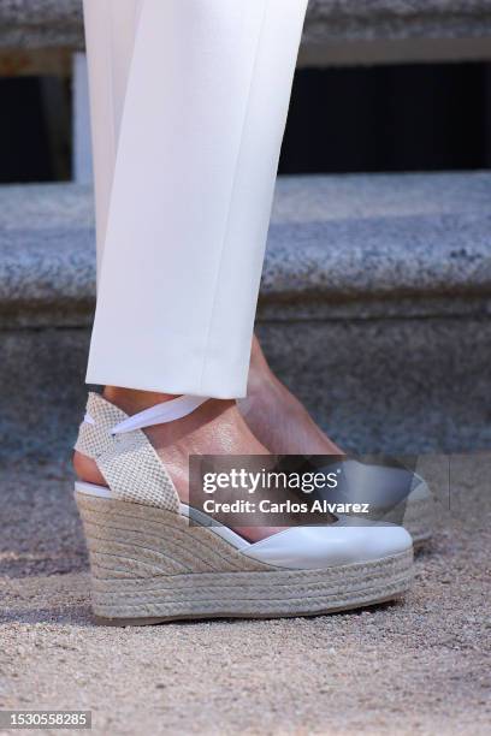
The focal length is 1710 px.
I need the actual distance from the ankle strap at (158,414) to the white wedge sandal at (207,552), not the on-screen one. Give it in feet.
0.4 feet
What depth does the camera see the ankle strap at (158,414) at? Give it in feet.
4.1 feet
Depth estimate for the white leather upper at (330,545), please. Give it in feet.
4.1 feet
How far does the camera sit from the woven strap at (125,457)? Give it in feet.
4.0 feet
